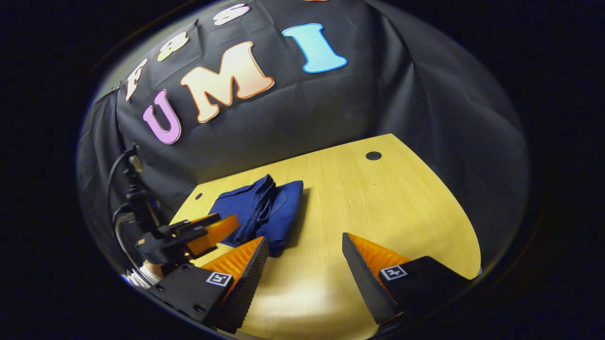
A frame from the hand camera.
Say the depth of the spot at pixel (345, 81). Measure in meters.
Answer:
About 0.456 meters from the camera.
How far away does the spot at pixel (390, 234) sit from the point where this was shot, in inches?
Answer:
Looks like 9.9 inches.
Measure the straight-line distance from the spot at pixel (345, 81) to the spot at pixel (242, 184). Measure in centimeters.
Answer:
I'd say 64.6 centimeters.
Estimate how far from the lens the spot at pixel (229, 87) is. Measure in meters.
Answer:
I'd estimate 0.461 meters.
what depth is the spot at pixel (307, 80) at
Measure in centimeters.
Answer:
Roughly 46.2 centimeters from the viewpoint.
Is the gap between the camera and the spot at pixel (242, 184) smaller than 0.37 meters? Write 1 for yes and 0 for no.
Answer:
0
